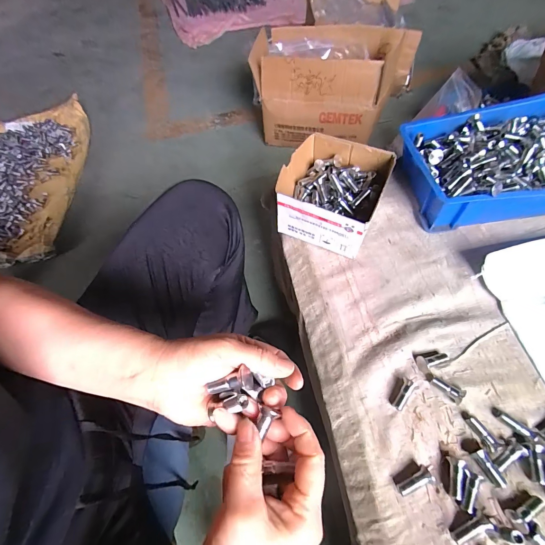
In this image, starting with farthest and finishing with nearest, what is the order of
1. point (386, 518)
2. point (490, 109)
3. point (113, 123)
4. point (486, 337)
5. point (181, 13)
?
point (181, 13) > point (113, 123) > point (490, 109) > point (486, 337) > point (386, 518)

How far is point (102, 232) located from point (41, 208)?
26.6 centimetres

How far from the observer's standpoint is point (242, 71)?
123.9 centimetres

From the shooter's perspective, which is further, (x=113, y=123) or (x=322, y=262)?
(x=113, y=123)

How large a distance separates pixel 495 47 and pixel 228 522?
75.24 inches

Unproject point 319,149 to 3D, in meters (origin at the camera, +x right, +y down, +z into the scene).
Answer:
(0.074, -0.195, 0.486)

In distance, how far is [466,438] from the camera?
335mm

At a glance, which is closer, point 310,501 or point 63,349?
point 310,501

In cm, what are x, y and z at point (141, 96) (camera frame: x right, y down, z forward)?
(-56.3, -75.6, 132.4)

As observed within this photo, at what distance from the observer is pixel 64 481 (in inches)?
10.21

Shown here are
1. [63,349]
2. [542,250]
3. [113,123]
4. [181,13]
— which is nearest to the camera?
[63,349]

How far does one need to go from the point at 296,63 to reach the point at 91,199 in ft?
2.466

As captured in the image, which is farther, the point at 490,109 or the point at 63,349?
the point at 490,109

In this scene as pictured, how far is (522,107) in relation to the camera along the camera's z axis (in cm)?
47.0

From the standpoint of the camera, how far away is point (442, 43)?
149.9 centimetres

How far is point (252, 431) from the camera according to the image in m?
0.219

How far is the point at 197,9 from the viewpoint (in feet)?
5.976

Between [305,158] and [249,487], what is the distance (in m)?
0.439

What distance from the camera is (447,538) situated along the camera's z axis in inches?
11.37

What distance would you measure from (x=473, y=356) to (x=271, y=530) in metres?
0.318

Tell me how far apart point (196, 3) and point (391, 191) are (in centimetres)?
204.2

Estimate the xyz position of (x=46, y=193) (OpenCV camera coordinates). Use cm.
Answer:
(-75.0, -26.4, 102.5)

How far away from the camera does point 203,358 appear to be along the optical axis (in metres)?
0.233
